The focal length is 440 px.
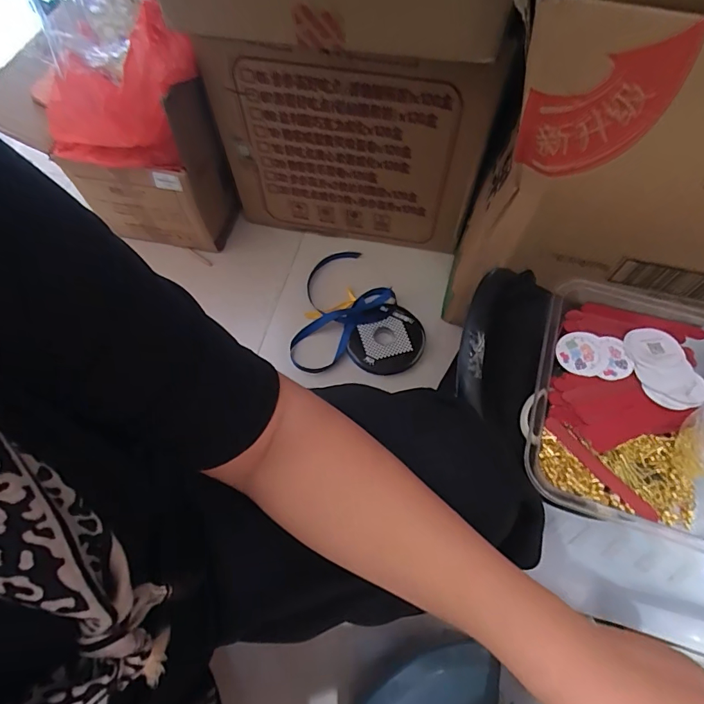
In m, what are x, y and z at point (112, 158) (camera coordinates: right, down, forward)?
(-0.397, -0.321, 0.733)

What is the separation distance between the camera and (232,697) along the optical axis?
0.59m

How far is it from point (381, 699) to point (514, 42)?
2.394ft

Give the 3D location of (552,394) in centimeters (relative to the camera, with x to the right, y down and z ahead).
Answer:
(22.1, 4.6, 48.6)

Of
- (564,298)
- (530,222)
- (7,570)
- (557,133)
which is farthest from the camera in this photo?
(530,222)

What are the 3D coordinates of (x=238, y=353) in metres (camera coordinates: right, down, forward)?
(-0.076, 0.001, 0.298)

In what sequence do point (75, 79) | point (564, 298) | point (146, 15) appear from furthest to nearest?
point (75, 79)
point (146, 15)
point (564, 298)

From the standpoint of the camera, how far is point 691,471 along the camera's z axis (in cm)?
44.3

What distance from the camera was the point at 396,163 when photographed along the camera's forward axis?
0.76m

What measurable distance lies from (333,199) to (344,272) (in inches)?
5.76

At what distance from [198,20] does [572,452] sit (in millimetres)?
637

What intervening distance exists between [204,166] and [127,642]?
2.532 feet

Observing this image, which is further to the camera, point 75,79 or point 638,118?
point 75,79

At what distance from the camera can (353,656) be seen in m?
0.62

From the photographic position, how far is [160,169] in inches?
30.82

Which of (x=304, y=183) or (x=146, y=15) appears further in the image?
(x=304, y=183)

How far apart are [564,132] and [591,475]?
355mm

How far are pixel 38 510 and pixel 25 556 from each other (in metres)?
0.02

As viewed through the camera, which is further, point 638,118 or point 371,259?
point 371,259

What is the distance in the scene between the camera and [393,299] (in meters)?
0.87

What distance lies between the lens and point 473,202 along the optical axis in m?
0.82

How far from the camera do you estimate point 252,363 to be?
0.30 metres

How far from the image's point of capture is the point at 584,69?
41.3cm
